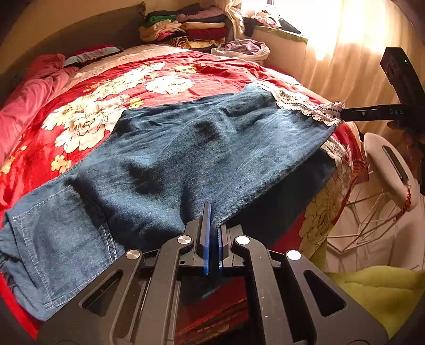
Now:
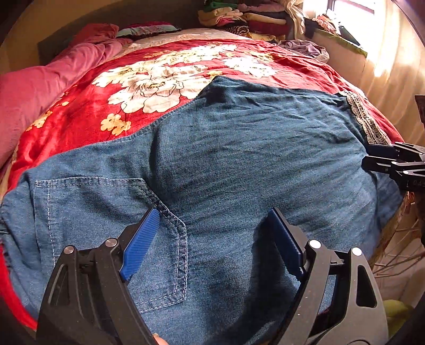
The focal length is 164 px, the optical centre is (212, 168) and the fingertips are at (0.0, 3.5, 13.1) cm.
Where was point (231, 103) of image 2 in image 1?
[136, 130]
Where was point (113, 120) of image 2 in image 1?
[59, 160]
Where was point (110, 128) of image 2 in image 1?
[58, 167]
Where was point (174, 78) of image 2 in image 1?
[102, 113]
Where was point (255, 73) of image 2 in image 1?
[172, 91]
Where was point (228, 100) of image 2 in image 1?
[133, 128]
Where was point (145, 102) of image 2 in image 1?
[80, 141]
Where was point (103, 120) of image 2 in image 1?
[52, 162]
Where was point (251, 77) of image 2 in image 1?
[167, 96]
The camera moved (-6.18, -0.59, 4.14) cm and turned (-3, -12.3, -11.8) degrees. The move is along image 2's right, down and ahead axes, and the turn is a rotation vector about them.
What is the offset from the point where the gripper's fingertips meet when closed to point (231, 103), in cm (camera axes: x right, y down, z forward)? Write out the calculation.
Match in image 1: (136, 130)
Lens distortion: too large to triangulate
Depth ≈ 15.9 cm
Right of the camera ≈ 2.0 cm
Down from the camera ≈ -6.7 cm
Offset = (right, down, depth) − fingertips = (2.0, -6.7, 15.9) − (0.0, 3.5, 13.1) = (2.0, -10.2, 2.8) cm
Would closing now pinch that exact spot? no
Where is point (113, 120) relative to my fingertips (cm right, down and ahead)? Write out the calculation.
Match in image 1: (59, 160)
Lens distortion: too large to triangulate
Depth ≈ 16.6 cm
Right of the camera ≈ -11.9 cm
Down from the camera ≈ -5.9 cm
Offset = (right, down, depth) − fingertips = (-11.9, -5.9, 16.6) − (0.0, 3.5, 13.1) = (-11.9, -9.4, 3.5) cm
Would closing now pinch that exact spot? no
